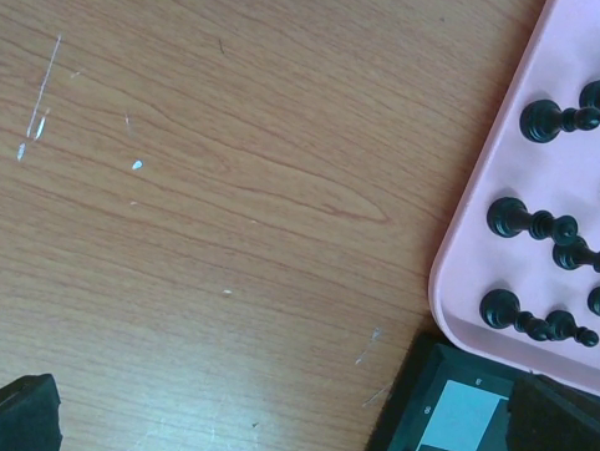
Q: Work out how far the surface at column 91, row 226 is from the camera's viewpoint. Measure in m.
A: 0.179
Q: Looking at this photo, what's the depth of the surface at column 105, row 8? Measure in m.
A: 0.169
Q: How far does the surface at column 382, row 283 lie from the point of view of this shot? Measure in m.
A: 0.221
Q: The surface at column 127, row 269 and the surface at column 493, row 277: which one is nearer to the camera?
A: surface at column 127, row 269
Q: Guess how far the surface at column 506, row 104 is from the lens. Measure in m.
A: 0.211
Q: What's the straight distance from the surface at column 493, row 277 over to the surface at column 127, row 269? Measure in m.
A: 0.165
